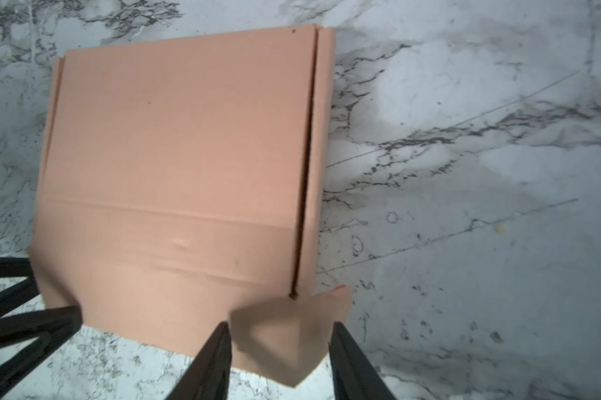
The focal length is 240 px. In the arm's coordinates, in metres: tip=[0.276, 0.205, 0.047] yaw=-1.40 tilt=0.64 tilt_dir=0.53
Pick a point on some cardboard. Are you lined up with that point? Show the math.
Cardboard: pixel (183, 171)
Where the gripper would land if lowered straight down: (284, 339)
Error right in the image ≈ -0.044 m
Error up in the image ≈ 0.064 m
Image right, in the arm's axes = (cos(yaw), sin(yaw)) = (cos(-1.40), sin(-1.40)) = (0.170, -0.985)
Image up, in the arm's axes = (-sin(yaw), cos(yaw)) = (0.985, 0.170)
Move = error right · image right + error up · image up = -0.044 · (0.170, -0.985) + 0.064 · (0.985, 0.170) = (0.056, 0.054) m
Target = tip + move = (0.276, 0.205) + (0.056, 0.054) = (0.332, 0.259) m
Length of the move = √(0.056² + 0.054²) = 0.078 m
Lined up (within 0.02 m)? 0.078 ≥ 0.02, so no
